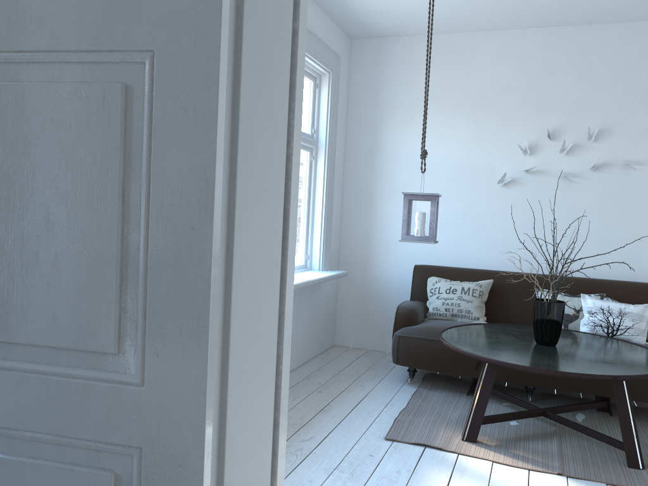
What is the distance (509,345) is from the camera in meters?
3.32

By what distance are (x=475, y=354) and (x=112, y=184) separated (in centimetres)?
245

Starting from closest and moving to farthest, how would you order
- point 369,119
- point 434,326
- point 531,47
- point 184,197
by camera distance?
point 184,197
point 434,326
point 531,47
point 369,119

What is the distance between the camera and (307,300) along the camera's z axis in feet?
14.9

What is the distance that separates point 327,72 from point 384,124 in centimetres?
79

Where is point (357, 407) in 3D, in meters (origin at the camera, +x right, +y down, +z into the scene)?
(0.22, 0.98, 3.59)

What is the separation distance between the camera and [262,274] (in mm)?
1181

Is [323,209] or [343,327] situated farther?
[343,327]

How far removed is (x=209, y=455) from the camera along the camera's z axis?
1.03 m

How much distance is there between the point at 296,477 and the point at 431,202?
1.84m

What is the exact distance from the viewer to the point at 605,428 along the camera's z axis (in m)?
3.44

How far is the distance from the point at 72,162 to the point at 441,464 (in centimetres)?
240

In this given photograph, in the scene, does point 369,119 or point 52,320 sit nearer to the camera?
point 52,320

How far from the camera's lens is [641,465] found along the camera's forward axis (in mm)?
2864

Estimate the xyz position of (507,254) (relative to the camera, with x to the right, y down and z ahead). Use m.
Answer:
(1.53, 0.01, 4.68)

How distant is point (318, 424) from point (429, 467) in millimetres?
734

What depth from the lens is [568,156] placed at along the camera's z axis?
14.7 ft

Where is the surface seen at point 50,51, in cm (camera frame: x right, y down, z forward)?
(-50, -37, 103)

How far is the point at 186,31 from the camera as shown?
3.18ft

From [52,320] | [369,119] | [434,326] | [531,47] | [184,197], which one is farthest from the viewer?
[369,119]

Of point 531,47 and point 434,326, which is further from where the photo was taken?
point 531,47

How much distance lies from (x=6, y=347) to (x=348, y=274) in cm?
418

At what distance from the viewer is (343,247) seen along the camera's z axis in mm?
5187
